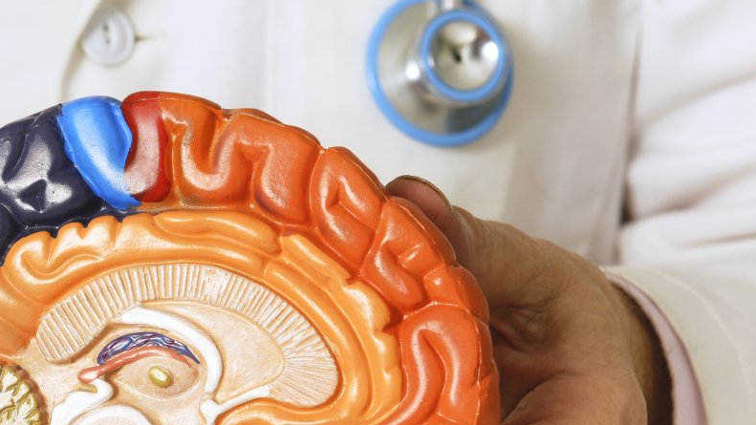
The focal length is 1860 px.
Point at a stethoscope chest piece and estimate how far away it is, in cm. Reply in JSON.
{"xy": [439, 70], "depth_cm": 52.3}
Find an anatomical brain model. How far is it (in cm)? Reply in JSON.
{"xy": [153, 350], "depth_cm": 45.1}
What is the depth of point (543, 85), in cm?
56.2
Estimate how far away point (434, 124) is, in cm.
53.0
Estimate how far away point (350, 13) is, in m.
0.538
